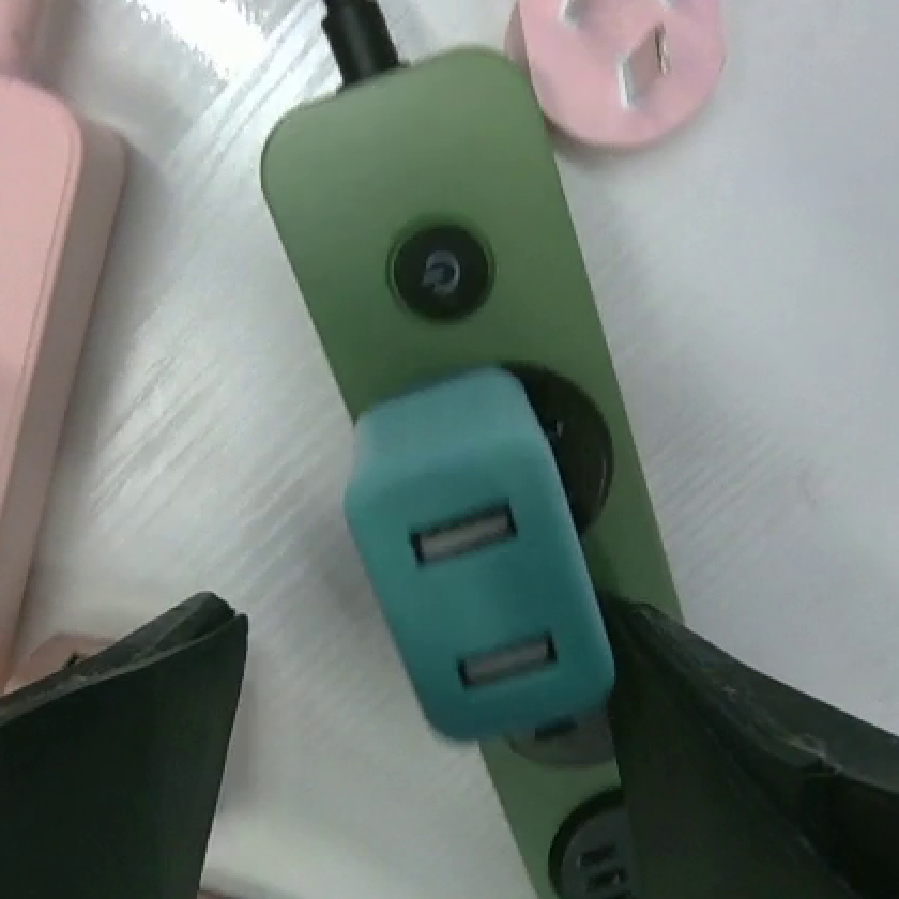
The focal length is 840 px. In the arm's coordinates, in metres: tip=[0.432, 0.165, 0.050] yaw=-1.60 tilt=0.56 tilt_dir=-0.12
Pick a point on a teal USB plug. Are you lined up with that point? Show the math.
Teal USB plug: pixel (480, 585)
Spot straight below the gripper: (421, 612)
Offset right in the picture ≈ 0.005 m
Offset up in the picture ≈ 0.024 m
Picture right, in the arm's axes = (cos(yaw), sin(yaw)) = (cos(-1.60), sin(-1.60)) = (-0.029, -1.000)
Picture up, in the arm's axes = (-sin(yaw), cos(yaw)) = (1.000, -0.029)
Move = offset right × picture right + offset up × picture up = 0.005 × (-0.029, -1.000) + 0.024 × (1.000, -0.029) = (0.024, -0.006) m
Goal = tip + move = (0.432, 0.165) + (0.024, -0.006) = (0.456, 0.159) m
Distance to move = √(0.024² + (-0.006)²) = 0.025 m
Lined up (within 0.02 m)? 0.025 ≥ 0.02, so no
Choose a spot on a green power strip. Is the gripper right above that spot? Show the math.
Green power strip: pixel (407, 161)
Spot straight below the gripper: (421, 612)
Offset right in the picture ≈ -0.002 m
Offset up in the picture ≈ 0.075 m
Picture right, in the arm's axes = (cos(yaw), sin(yaw)) = (cos(-1.60), sin(-1.60)) = (-0.029, -1.000)
Picture up, in the arm's axes = (-sin(yaw), cos(yaw)) = (1.000, -0.029)
Move = offset right × picture right + offset up × picture up = -0.002 × (-0.029, -1.000) + 0.075 × (1.000, -0.029) = (0.075, 0.000) m
Goal = tip + move = (0.432, 0.165) + (0.075, 0.000) = (0.507, 0.165) m
Distance to move = √(0.075² + 0.000²) = 0.075 m
Lined up (within 0.02 m)? 0.075 ≥ 0.02, so no
